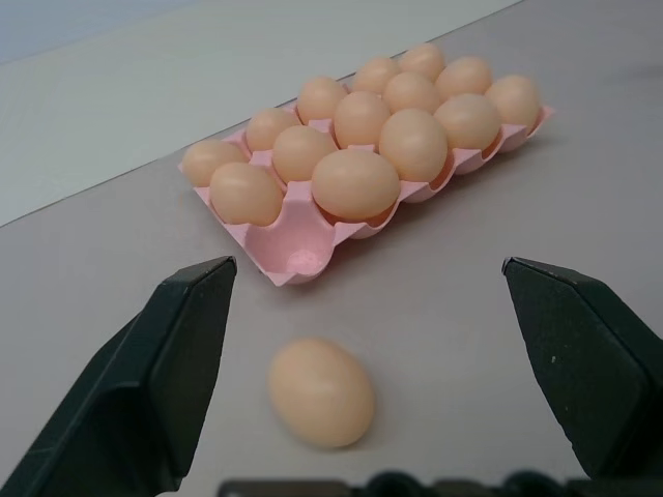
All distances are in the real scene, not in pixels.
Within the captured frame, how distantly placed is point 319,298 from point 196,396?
0.493 feet

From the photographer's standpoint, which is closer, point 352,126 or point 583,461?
point 583,461

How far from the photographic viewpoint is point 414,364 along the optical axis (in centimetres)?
18.7

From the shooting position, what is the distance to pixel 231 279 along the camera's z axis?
101 millimetres

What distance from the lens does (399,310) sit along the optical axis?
210 millimetres

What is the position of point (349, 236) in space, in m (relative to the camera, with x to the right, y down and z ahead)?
(0.010, -0.008, 0.210)

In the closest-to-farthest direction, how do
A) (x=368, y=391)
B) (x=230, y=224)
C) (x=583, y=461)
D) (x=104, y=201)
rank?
(x=583, y=461)
(x=368, y=391)
(x=230, y=224)
(x=104, y=201)

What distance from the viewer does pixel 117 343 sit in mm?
65

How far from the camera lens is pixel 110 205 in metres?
0.290

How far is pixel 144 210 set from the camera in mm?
281

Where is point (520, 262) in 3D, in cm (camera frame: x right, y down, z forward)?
(4.5, 0.3, 9.7)

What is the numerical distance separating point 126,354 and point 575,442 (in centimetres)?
8.0

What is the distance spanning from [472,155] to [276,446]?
7.40 inches

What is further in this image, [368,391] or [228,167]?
[228,167]

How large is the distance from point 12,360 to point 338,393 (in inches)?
7.19

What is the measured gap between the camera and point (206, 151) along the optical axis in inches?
9.96

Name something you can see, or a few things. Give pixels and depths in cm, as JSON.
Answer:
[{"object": "egg", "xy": [320, 391], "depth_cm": 15.4}]

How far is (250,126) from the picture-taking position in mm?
268
